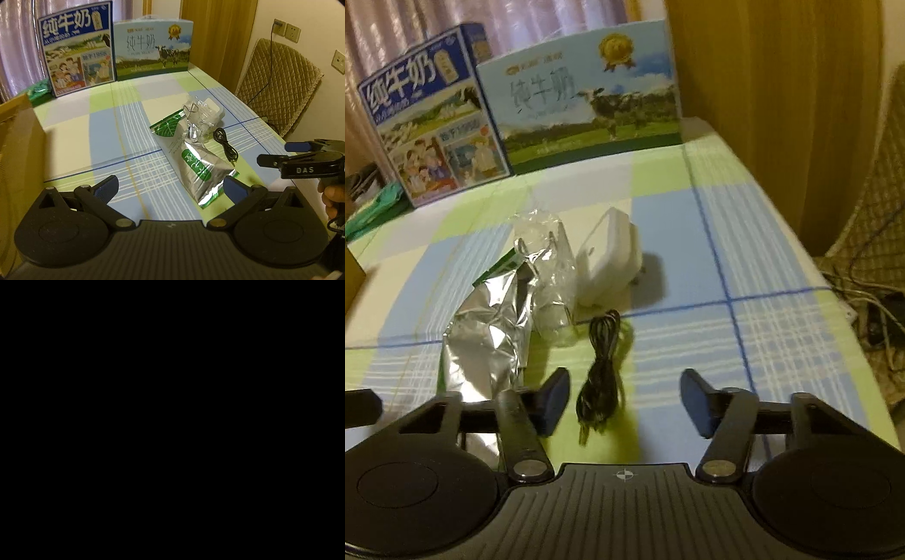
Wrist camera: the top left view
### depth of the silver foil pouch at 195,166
0.257 m

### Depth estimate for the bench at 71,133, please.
0.329 m

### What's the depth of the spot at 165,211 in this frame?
0.234 m

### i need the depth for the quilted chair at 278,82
0.667 m

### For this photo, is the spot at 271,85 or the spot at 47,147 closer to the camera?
the spot at 47,147

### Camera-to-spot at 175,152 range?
0.279 m

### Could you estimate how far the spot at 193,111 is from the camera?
0.333 m

